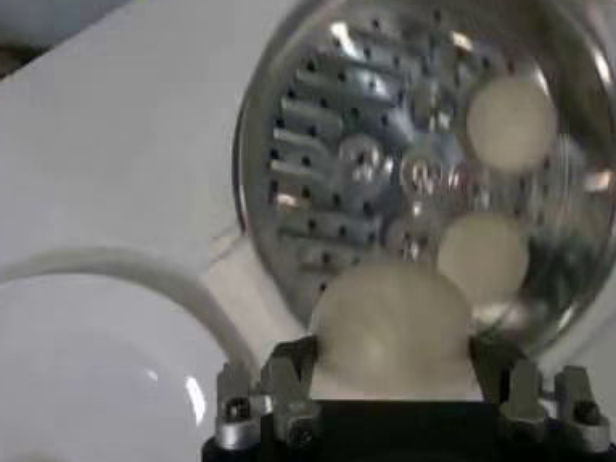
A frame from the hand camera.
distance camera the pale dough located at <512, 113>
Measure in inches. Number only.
15.9

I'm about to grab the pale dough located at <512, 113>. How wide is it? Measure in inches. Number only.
2.7

